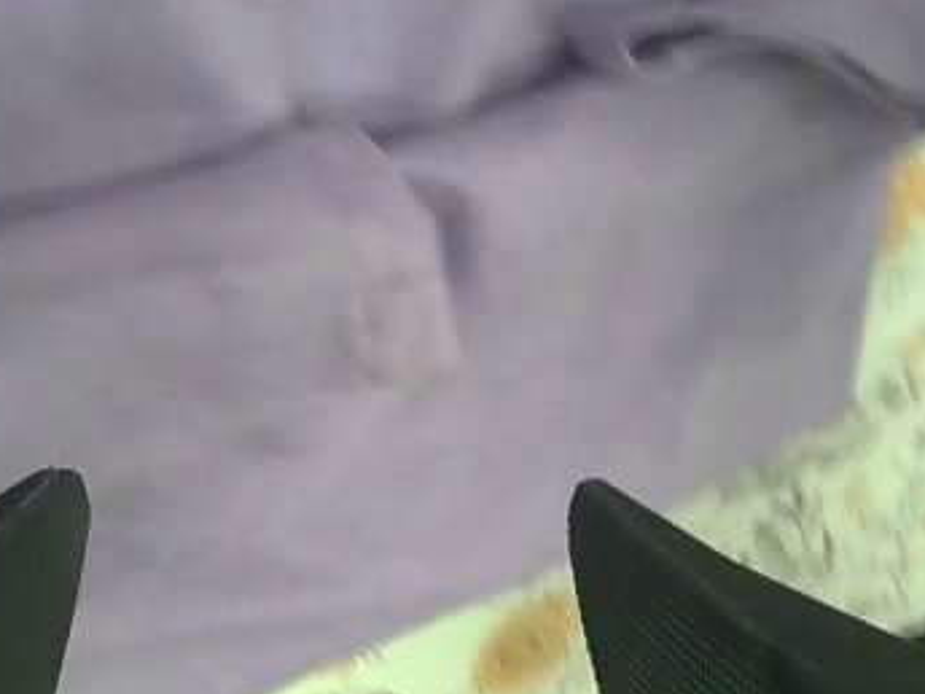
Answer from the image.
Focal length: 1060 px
Operator: Please estimate how far the lavender cloth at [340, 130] lies ahead of the gripper tips along its pointing axis. Use a full sentence.
Robot: The fingertips would come level with the lavender cloth after a forward move of 8.5 cm.
Operator: How far should you strafe to line up with the lavender cloth? Use a full sentence.
Robot: The TCP must translate sideways to align with the lavender cloth, by 0.3 cm right.
